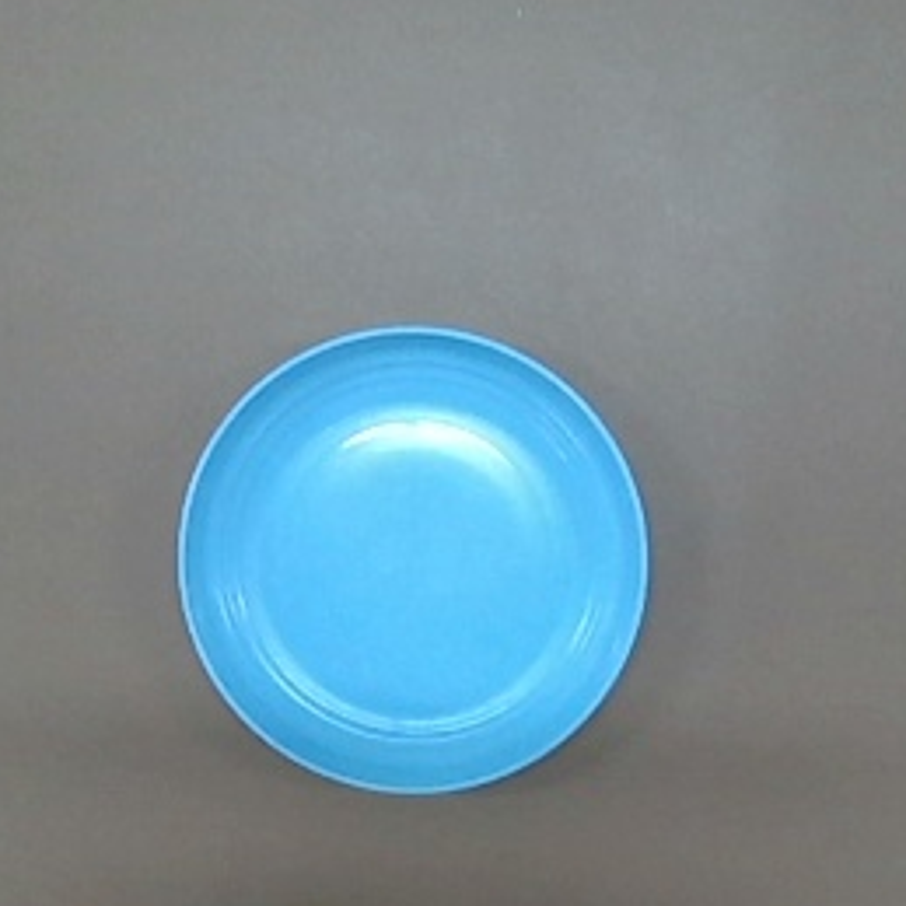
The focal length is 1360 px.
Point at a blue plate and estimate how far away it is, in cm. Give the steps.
Location: (414, 610)
Endpoints: (176, 561), (648, 561)
Size in the image = 648 − 176 = 472 px
Real size ≈ 20.0 cm
Distance = focal length × real size / size in the image = 1360 × 20.0 / 472 = 57.6 cm
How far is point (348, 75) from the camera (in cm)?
56.2
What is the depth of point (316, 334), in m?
0.580
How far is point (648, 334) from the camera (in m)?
0.577
